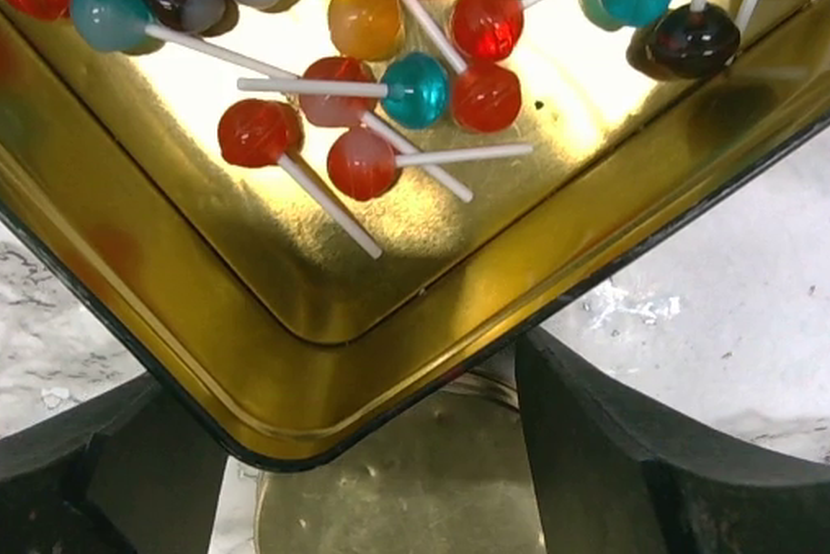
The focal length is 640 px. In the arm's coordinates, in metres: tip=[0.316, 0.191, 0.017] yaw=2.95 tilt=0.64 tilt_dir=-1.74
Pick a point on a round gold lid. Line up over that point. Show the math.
Round gold lid: pixel (401, 548)
Where the gripper would land: (380, 341)
Gap right in the picture ≈ 0.005 m
Gap up in the picture ≈ -0.050 m
Picture right, in the arm's axes = (cos(yaw), sin(yaw)) = (cos(2.95), sin(2.95)) = (-0.982, 0.190)
Picture up, in the arm's axes = (-sin(yaw), cos(yaw)) = (-0.190, -0.982)
Move = gap right * picture right + gap up * picture up = 0.005 * (-0.982, 0.190) + (-0.050) * (-0.190, -0.982) = (0.005, 0.050) m
Goal = tip + move = (0.316, 0.191) + (0.005, 0.050) = (0.321, 0.241) m
Distance to move = sqrt(0.005^2 + 0.050^2) = 0.050 m
Lined up before moving (within 0.02 m)? 0.050 >= 0.02, so no
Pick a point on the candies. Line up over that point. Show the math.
Candies: pixel (368, 25)
Where the gripper would land: (380, 341)
Gap right in the picture ≈ 0.000 m
Gap up in the picture ≈ 0.067 m
Picture right, in the arm's axes = (cos(yaw), sin(yaw)) = (cos(2.95), sin(2.95)) = (-0.982, 0.190)
Picture up, in the arm's axes = (-sin(yaw), cos(yaw)) = (-0.190, -0.982)
Move = gap right * picture right + gap up * picture up = 0.000 * (-0.982, 0.190) + 0.067 * (-0.190, -0.982) = (-0.013, -0.066) m
Goal = tip + move = (0.316, 0.191) + (-0.013, -0.066) = (0.303, 0.125) m
Distance to move = sqrt((-0.013)^2 + (-0.066)^2) = 0.067 m
Lined up before moving (within 0.02 m)? 0.067 >= 0.02, so no
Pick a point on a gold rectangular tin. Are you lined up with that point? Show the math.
Gold rectangular tin: pixel (286, 352)
Where the gripper would land: (380, 341)
Gap right in the picture ≈ -0.020 m
Gap up in the picture ≈ 0.001 m
Picture right, in the arm's axes = (cos(yaw), sin(yaw)) = (cos(2.95), sin(2.95)) = (-0.982, 0.190)
Picture up, in the arm's axes = (-sin(yaw), cos(yaw)) = (-0.190, -0.982)
Move = gap right * picture right + gap up * picture up = -0.020 * (-0.982, 0.190) + 0.001 * (-0.190, -0.982) = (0.019, -0.005) m
Goal = tip + move = (0.316, 0.191) + (0.019, -0.005) = (0.335, 0.186) m
Distance to move = sqrt(0.019^2 + (-0.005)^2) = 0.01965 m
Lined up (within 0.02 m)? 0.01965 < 0.02, so yes
